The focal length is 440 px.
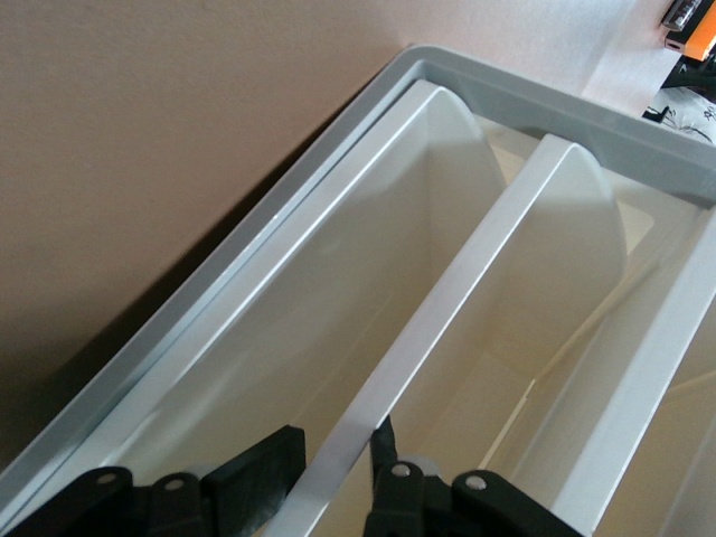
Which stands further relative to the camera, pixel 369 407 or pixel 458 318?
pixel 458 318

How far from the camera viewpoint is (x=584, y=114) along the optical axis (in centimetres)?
16.9

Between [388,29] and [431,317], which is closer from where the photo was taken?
[431,317]

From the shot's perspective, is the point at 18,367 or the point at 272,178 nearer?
the point at 18,367

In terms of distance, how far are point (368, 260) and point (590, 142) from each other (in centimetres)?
11.6

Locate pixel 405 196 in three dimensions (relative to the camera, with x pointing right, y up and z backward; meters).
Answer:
(0.023, 0.040, -0.227)

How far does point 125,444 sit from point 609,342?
18.8 cm

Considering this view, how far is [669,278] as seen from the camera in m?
0.156

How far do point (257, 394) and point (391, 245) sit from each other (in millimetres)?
106

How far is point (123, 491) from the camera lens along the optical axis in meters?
0.105

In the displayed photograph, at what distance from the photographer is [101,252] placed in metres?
0.143

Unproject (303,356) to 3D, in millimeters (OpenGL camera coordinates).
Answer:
(-30, -44, -229)

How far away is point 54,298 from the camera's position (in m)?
0.139

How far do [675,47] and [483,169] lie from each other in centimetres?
77.7

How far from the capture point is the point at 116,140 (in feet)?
0.415

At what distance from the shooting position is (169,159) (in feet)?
0.469

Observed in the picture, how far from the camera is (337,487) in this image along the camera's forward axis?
0.416ft
